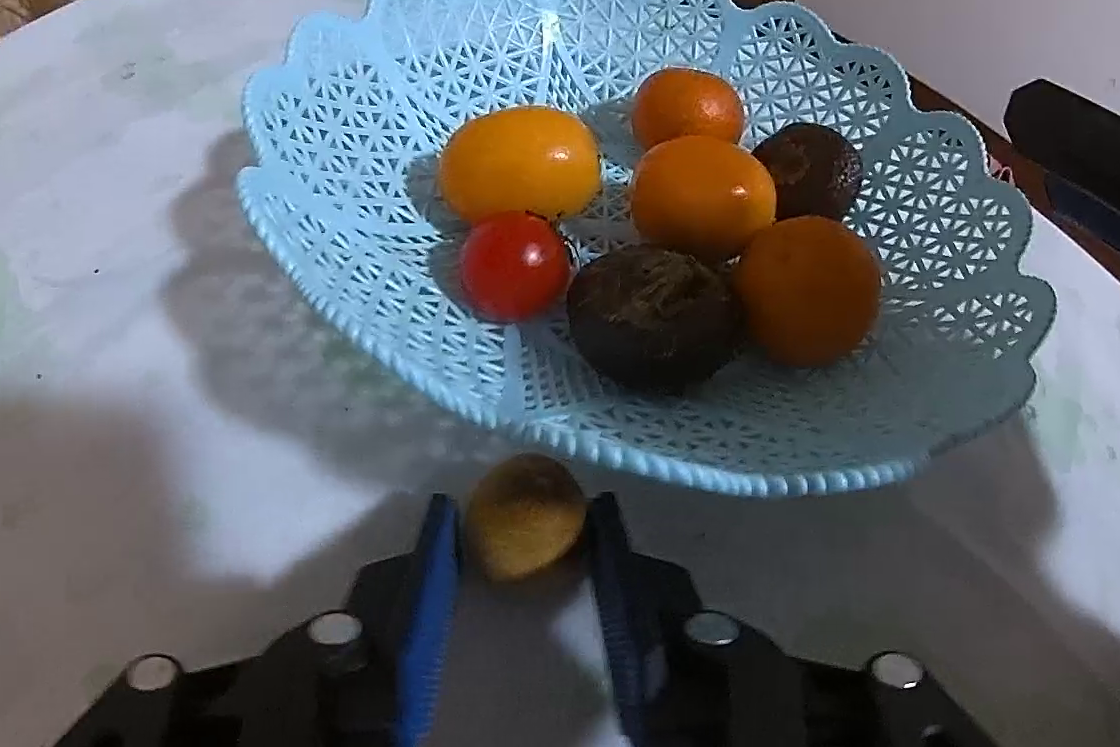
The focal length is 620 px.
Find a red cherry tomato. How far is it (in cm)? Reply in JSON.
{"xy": [515, 266], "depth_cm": 14.8}
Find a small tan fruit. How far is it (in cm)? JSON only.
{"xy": [527, 516], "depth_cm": 11.3}
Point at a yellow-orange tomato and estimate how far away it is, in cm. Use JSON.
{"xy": [520, 164], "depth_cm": 15.7}
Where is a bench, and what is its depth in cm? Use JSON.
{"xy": [60, 256], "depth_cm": 17.1}
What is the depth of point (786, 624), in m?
0.119
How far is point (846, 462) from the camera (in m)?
0.090
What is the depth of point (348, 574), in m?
0.120
